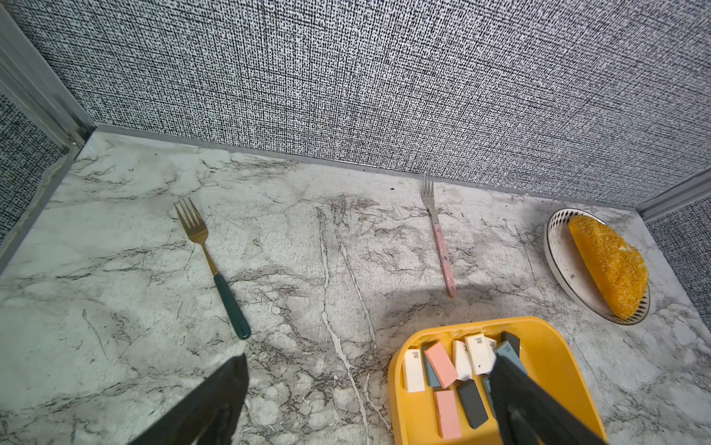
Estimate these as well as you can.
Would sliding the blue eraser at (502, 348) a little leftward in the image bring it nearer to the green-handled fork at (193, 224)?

yes

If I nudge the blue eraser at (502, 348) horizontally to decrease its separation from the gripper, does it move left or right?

left

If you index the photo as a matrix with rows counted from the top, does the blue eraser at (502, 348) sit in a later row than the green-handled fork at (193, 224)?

yes

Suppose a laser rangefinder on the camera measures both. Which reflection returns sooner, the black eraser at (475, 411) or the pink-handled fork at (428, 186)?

the black eraser

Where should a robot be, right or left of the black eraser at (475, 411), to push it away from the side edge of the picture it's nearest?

right

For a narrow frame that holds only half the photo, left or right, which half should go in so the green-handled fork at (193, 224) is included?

left

